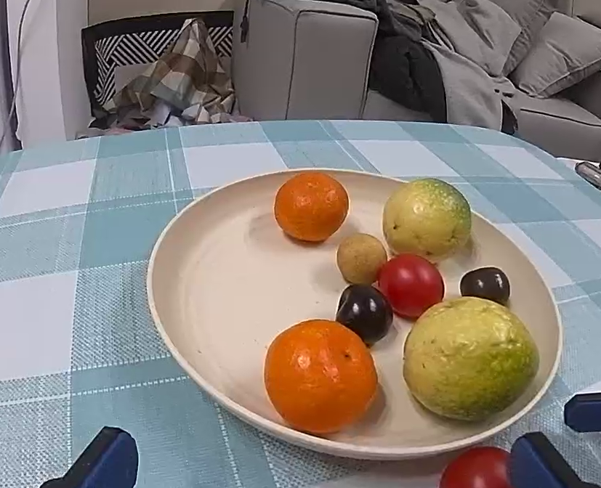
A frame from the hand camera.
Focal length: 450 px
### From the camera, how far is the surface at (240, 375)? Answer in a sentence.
The range from the camera to the surface at (240, 375) is 17.3 cm.

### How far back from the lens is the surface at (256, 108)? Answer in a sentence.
The surface at (256, 108) has a depth from the camera of 118.0 cm.

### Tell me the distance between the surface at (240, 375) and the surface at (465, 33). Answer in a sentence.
A straight line from the surface at (240, 375) to the surface at (465, 33) would be 124.9 cm long.

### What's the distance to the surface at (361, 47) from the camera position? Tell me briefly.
The surface at (361, 47) sits 88.0 cm from the camera.

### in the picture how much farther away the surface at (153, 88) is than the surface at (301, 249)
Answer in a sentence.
The range offset of the surface at (153, 88) beyond the surface at (301, 249) is 108.4 cm.

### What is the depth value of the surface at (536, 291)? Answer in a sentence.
The distance between the lens and the surface at (536, 291) is 20.8 cm.

